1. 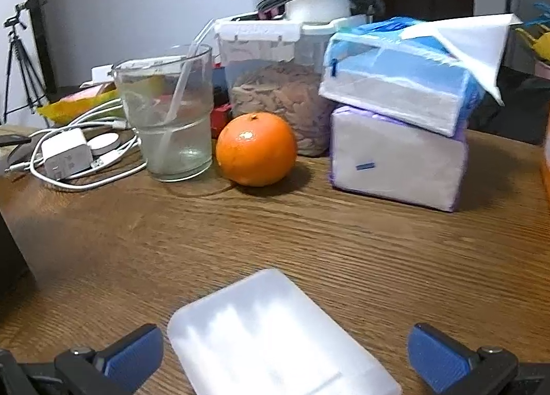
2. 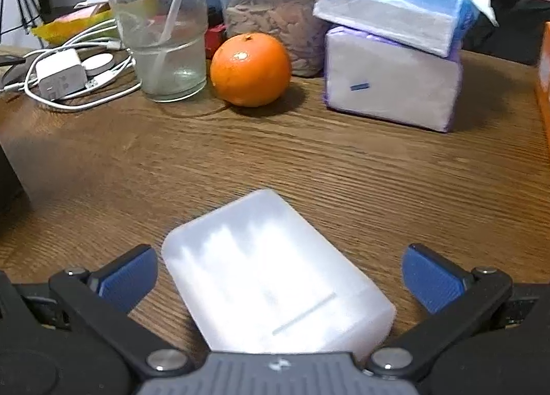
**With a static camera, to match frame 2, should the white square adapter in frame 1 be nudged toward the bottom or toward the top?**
toward the top

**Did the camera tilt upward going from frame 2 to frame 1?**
yes

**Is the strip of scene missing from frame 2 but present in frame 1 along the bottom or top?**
top

